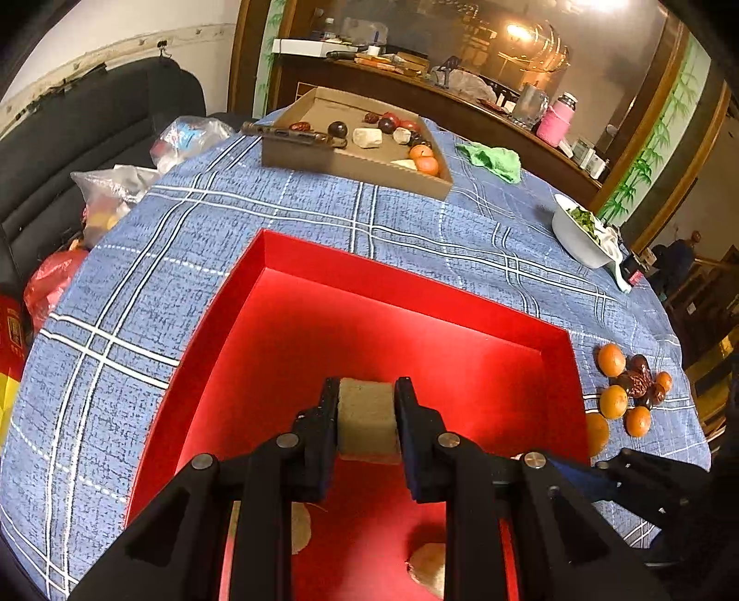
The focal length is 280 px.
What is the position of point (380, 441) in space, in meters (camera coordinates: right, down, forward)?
(0.004, 0.047, 0.095)

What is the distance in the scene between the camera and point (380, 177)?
26.1cm

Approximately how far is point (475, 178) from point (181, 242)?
0.413 m

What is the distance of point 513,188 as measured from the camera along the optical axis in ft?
1.427

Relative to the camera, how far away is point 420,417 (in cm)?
9.0

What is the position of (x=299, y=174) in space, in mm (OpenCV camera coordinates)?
(-67, -131, 246)

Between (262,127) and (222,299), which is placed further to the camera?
(262,127)

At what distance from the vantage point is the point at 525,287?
0.256 m

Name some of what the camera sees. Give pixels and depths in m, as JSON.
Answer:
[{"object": "blue checked tablecloth", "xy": [231, 204], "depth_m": 0.207}, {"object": "pale tan block", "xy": [367, 419], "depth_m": 0.097}, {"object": "red tray", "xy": [324, 259], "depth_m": 0.169}, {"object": "cardboard box", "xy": [351, 167], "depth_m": 0.249}]

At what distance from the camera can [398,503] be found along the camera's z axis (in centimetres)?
11.9

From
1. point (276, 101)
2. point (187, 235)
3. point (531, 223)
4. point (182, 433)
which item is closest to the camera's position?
point (182, 433)

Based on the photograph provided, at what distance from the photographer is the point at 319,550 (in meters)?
0.096

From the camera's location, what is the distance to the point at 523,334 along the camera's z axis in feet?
0.629

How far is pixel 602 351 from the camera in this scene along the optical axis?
0.715 feet

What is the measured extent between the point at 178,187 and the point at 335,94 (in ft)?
1.218

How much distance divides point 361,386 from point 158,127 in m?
1.075

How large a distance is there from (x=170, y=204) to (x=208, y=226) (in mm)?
51

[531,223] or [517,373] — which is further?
[531,223]
